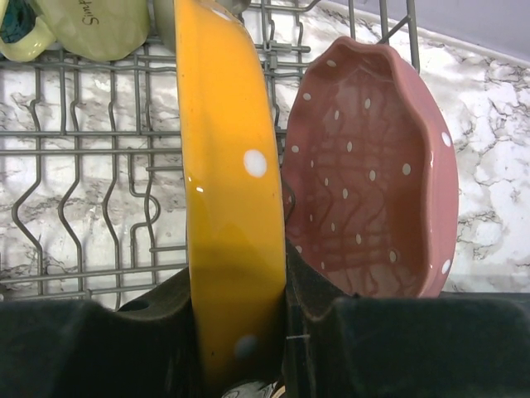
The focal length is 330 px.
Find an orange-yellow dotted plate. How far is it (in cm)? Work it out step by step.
Location: (236, 240)
Edge pixels: (186, 196), (280, 190)
Size in pixels = √((280 − 186)² + (196 − 190)²) = 94 px
True size ≈ 2.2 cm
Distance from the camera = focal length × true size / size in pixels = 330 × 2.2 / 94 = 7.7 cm
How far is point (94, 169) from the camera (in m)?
0.276
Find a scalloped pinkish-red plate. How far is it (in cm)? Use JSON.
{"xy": [368, 169], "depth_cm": 18.9}
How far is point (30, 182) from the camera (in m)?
0.264
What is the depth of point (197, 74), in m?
0.074
